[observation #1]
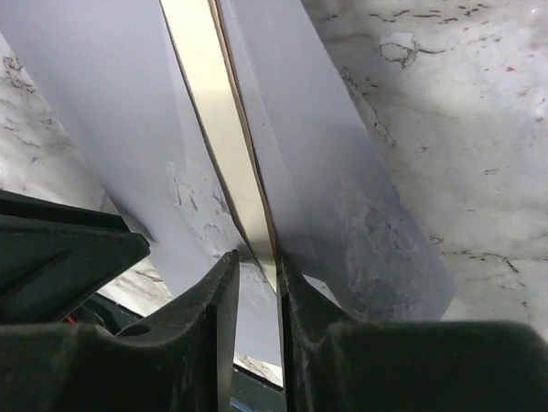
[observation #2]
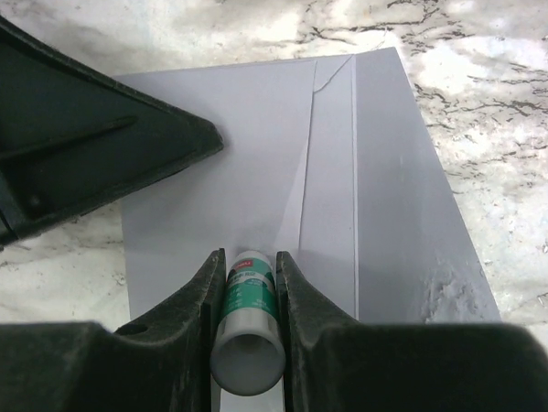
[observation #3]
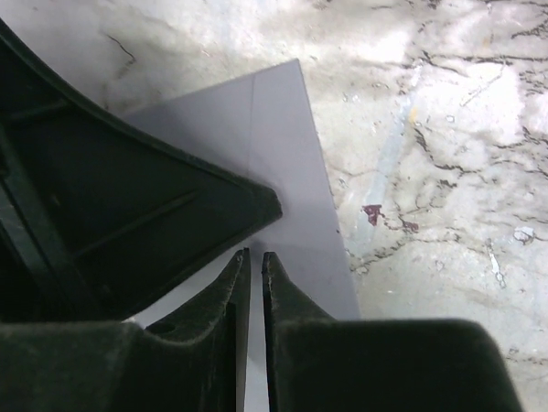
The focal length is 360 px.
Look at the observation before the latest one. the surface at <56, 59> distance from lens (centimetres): 11.7
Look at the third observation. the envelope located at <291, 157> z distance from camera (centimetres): 15.0
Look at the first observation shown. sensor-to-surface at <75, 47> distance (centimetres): 13.1
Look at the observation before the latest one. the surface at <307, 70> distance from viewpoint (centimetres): 15.3
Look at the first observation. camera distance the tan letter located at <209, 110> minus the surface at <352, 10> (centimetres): 3.5
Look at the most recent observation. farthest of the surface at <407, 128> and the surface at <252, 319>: surface at <252, 319>
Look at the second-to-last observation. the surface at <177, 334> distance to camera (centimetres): 6.9
